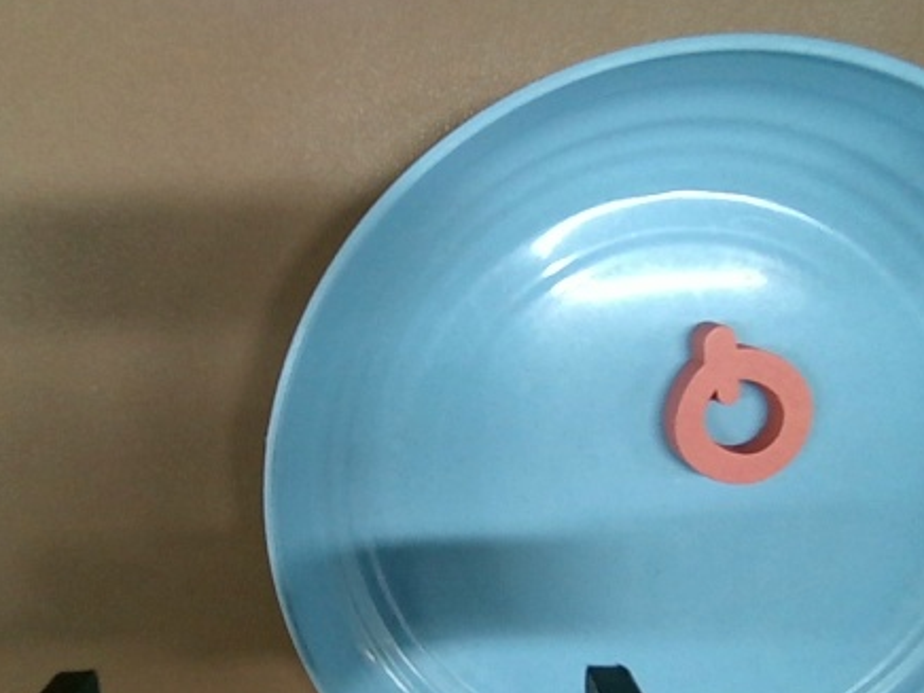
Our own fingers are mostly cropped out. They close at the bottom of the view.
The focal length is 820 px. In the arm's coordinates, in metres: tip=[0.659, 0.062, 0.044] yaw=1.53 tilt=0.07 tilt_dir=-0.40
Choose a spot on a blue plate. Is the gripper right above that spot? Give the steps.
Blue plate: at (844, 626)
Spot straight below the gripper: (355, 603)
Error right in the picture ~ 0.124 m
Error up in the picture ~ -0.012 m
Picture right, in the arm's axes = (cos(yaw), sin(yaw)) = (cos(1.53), sin(1.53)) = (0.041, 0.999)
Picture up, in the arm's axes = (-sin(yaw), cos(yaw)) = (-0.999, 0.041)
Move = error right * picture right + error up * picture up = 0.124 * (0.041, 0.999) + (-0.012) * (-0.999, 0.041) = (0.017, 0.123) m
Goal = tip + move = (0.659, 0.062) + (0.017, 0.123) = (0.676, 0.185) m
Length of the move = sqrt(0.017**2 + 0.123**2) = 0.124 m
Lined up (within 0.02 m)? 0.124 >= 0.02, so no
